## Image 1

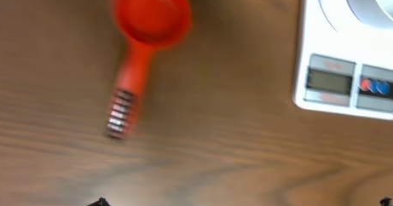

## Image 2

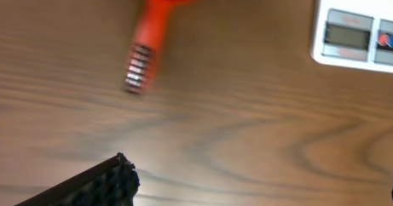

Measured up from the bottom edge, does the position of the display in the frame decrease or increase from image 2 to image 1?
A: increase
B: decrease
B
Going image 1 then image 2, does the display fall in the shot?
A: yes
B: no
B
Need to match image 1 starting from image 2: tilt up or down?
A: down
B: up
B
